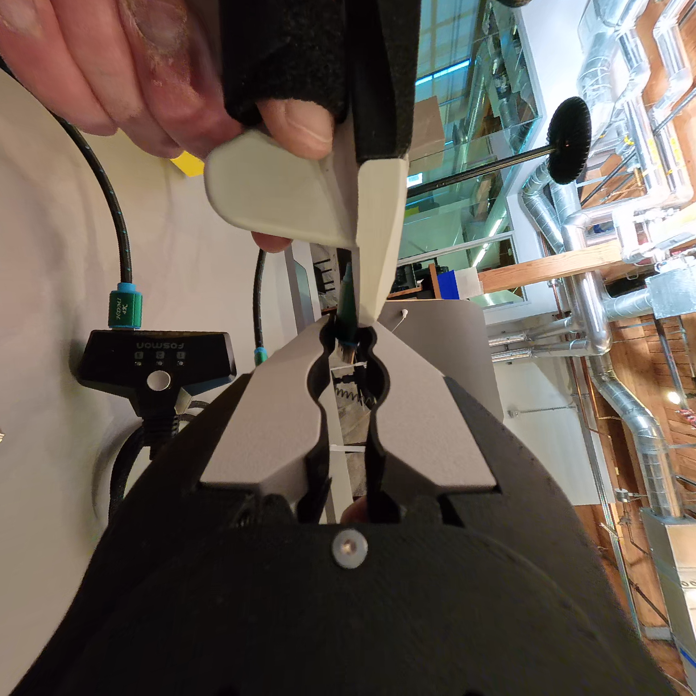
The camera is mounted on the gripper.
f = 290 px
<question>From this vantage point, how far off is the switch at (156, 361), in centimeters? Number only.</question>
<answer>20.6</answer>
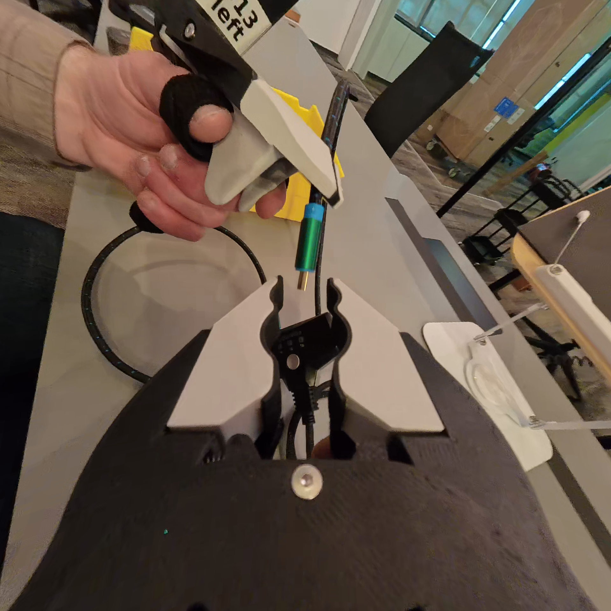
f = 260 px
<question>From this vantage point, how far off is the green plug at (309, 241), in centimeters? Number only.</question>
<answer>12.2</answer>
